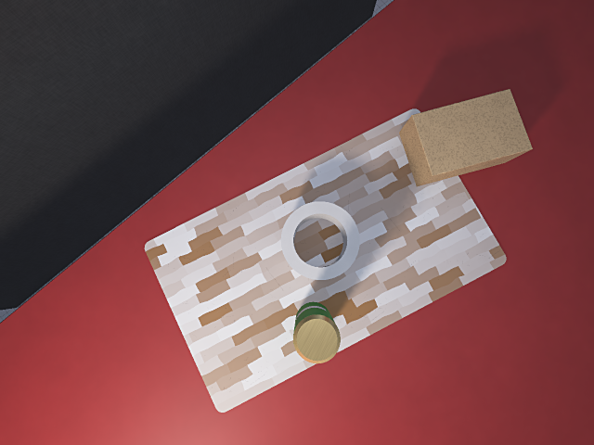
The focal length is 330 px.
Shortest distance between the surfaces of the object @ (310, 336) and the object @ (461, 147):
23 cm
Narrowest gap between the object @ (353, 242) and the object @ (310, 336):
3 cm
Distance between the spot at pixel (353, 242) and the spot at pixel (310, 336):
15 cm
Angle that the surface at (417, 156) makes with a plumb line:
0 degrees
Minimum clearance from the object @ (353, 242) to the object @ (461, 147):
12 cm
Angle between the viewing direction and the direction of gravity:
7 degrees
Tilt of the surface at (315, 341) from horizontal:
0 degrees
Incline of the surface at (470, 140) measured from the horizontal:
0 degrees
